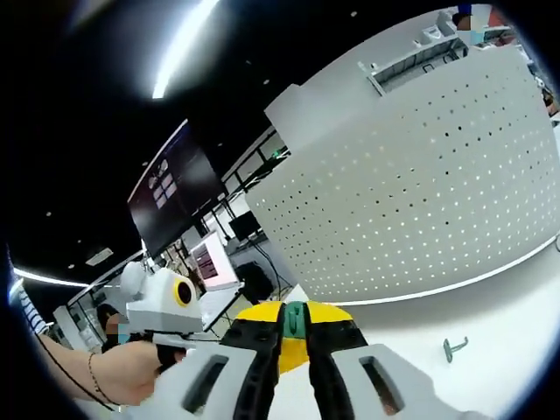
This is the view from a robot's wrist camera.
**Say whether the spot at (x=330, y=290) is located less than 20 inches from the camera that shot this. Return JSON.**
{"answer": true}

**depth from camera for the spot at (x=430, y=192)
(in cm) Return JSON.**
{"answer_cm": 22.1}

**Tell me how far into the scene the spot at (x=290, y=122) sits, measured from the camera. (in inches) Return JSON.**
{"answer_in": 107.6}

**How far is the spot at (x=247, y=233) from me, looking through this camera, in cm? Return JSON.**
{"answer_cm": 290.3}

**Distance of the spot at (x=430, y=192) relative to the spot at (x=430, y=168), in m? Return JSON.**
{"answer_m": 0.037}

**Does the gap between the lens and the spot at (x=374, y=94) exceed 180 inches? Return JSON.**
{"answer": false}

